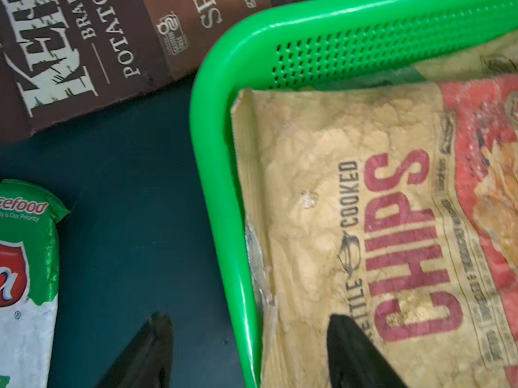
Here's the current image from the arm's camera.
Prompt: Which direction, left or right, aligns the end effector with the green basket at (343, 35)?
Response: The green basket at (343, 35)? right.

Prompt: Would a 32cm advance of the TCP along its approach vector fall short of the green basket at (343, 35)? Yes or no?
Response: no

